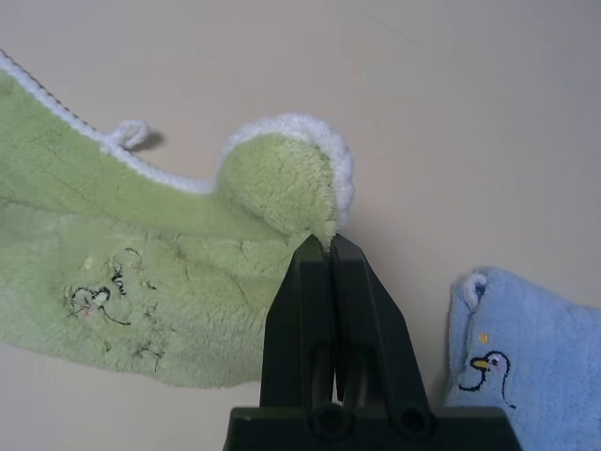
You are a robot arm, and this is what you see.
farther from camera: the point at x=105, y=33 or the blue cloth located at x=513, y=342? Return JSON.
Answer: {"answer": "point at x=105, y=33"}
